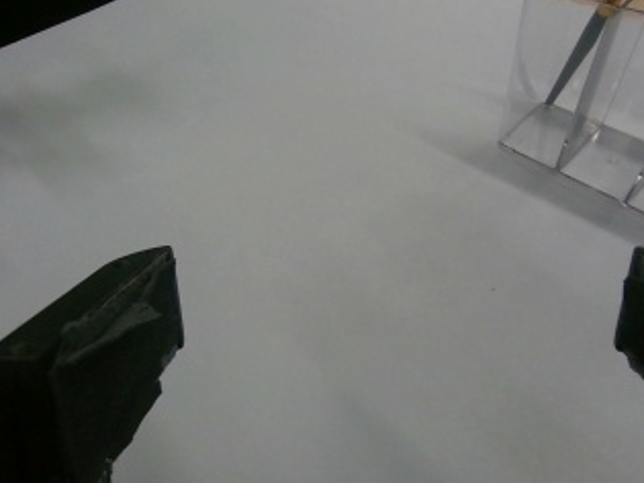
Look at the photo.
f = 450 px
How much distance separates the camera from the stick at pixel (577, 48) (cm)? Roughly is fine. Answer: 20 cm
distance from the stick at pixel (577, 48) to the organiser at pixel (638, 127) (cm)? Roughly is fine. Answer: 5 cm
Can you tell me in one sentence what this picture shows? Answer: Two dark gripper fingers reach in over a mostly empty pale surface, with a clear divided container holding a slim pointed item at the upper right.
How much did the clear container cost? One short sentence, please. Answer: I can't tell what the clear container cost from a photo.
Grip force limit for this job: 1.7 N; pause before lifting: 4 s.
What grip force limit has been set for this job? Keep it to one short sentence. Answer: The grip force limit is 1.7 N.
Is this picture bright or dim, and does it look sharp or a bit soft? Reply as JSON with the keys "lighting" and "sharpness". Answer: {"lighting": "dim", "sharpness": "a bit soft"}
